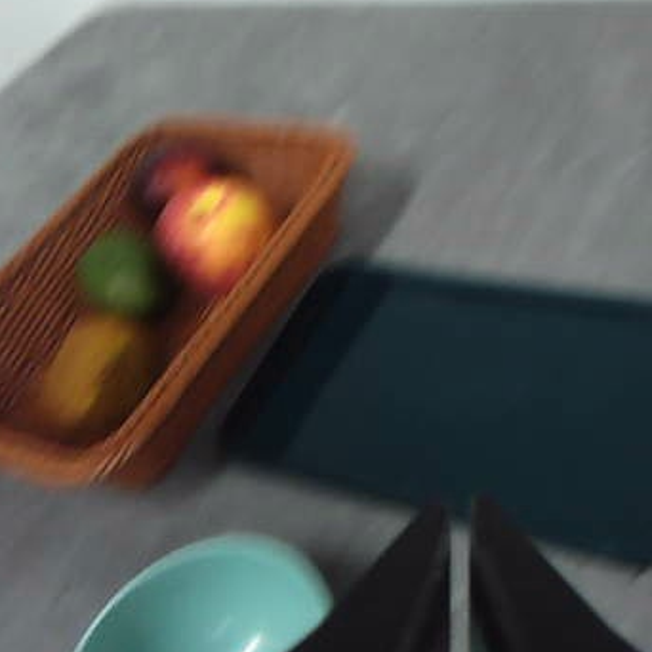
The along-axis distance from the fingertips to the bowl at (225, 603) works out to 0.23 metres.
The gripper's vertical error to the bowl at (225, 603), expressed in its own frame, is 0.20 metres down.
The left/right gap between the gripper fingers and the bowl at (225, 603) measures 0.11 metres left.
